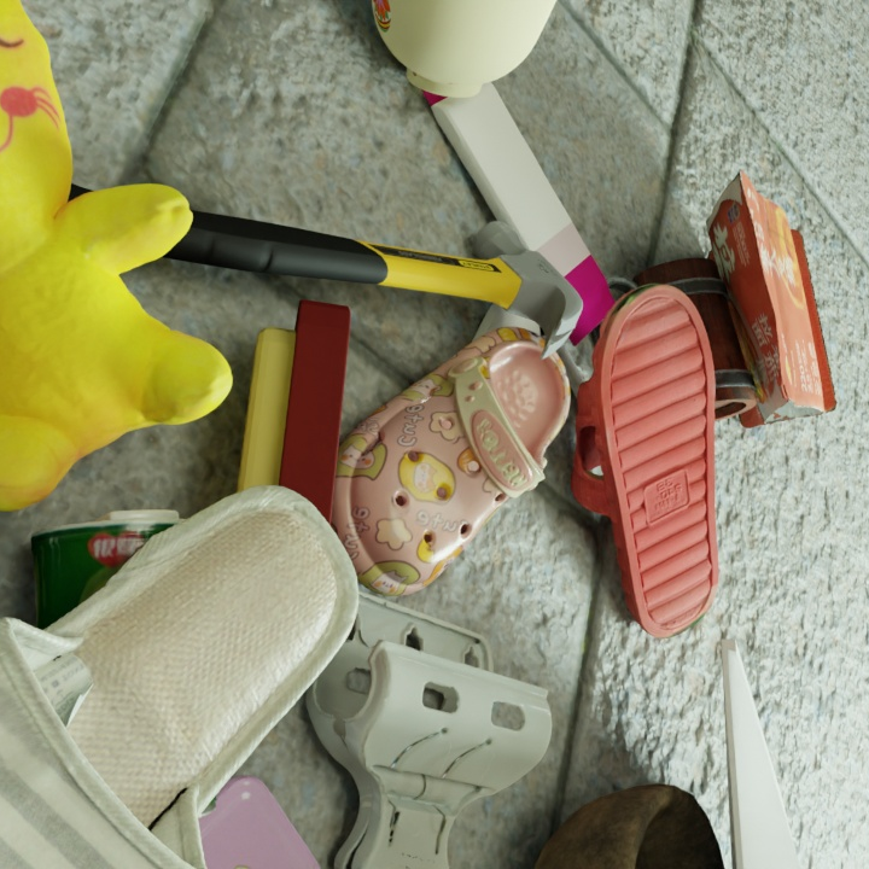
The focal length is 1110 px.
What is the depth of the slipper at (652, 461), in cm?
75.6
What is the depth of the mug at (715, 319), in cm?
82.5
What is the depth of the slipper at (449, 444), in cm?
61.3
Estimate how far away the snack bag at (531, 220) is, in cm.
75.4
